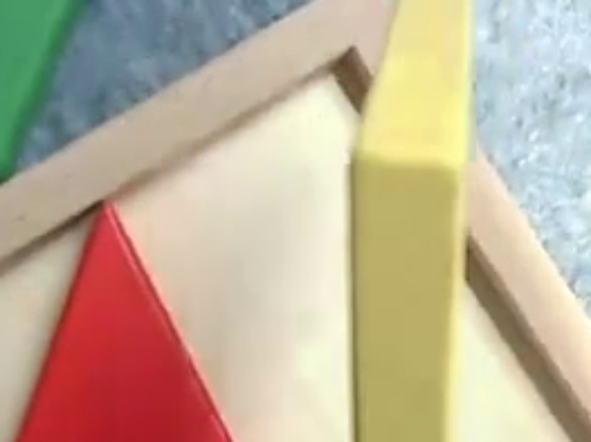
Q1. What's the distance from my viewpoint to the spot at pixel (x=401, y=227), in centimetres? Just the number.
A1. 7.6

Q2. i need the depth for the spot at pixel (x=187, y=171)
Measure in centimetres. Just the number.
A2. 17.4

Q3. The spot at pixel (x=108, y=37) — depth, in centimetres? Just the number.
A3. 17.9

Q4. depth from camera for the spot at pixel (x=329, y=19)
Measure in centimetres. Just the number.
A4. 17.4

Q5. I need to know if the spot at pixel (x=16, y=14) is closer than 28 cm to the camera. Write 1 for yes and 0 for no.
A5. 1

Q6. Distance of the spot at pixel (x=88, y=420) from the lens, in centimetres? Just the number.
A6. 16.3

Q7. What distance is the spot at pixel (x=324, y=261) from the camera at, in centimetres? Just the number.
A7. 17.5

Q8. Work out how far the spot at pixel (x=329, y=19) is from the spot at pixel (x=88, y=420). Measure in centimetres. Just the number.
A8. 7.5

